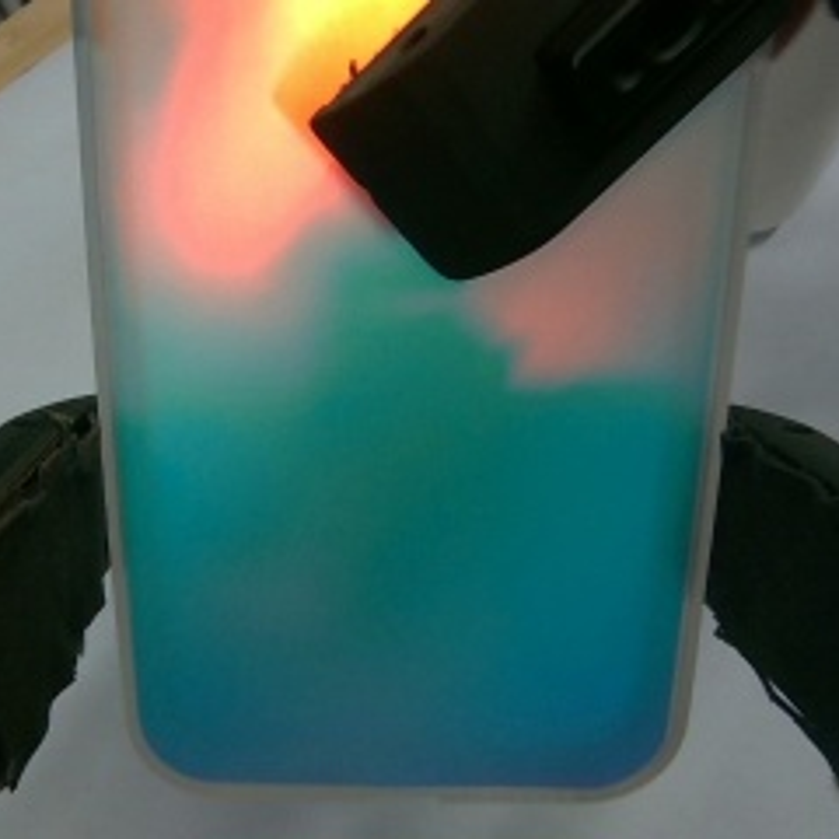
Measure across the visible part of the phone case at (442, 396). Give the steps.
Physical span ≈ 6.7 cm
Edge pixels: (99, 396), (721, 396)
Apparent span = 721 - 99 = 622 px
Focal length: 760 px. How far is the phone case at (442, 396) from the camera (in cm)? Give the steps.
Depth = focal length × physical span / apparent span = 760 × 6.7 / 622 = 8.2 cm
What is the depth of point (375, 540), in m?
0.084
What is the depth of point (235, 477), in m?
0.084
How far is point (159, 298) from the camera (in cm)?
8.0
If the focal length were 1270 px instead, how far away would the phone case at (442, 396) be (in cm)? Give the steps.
Depth = focal length × physical span / apparent span = 1270 × 6.7 / 622 = 13.7 cm
